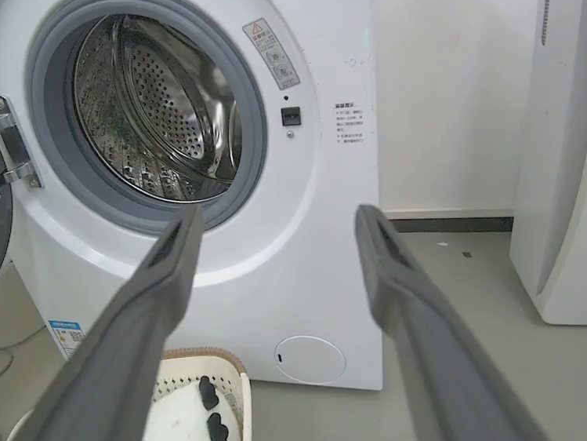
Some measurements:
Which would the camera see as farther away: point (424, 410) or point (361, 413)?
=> point (361, 413)
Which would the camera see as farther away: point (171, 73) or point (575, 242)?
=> point (171, 73)
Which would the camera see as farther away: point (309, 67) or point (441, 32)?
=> point (441, 32)
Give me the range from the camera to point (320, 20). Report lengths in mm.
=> 376 mm
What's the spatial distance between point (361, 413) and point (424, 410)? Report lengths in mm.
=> 644 mm
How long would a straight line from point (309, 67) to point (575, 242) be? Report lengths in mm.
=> 529 mm
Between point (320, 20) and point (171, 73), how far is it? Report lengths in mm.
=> 499 mm
